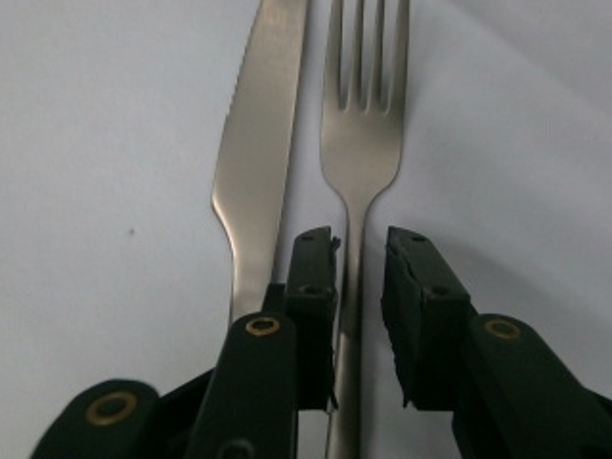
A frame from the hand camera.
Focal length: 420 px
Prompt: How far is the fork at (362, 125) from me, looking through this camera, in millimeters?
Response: 117 mm

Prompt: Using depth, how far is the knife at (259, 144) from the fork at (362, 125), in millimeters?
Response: 30 mm

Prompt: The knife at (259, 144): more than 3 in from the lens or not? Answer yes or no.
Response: yes

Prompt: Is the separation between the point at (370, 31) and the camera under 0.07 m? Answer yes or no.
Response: no

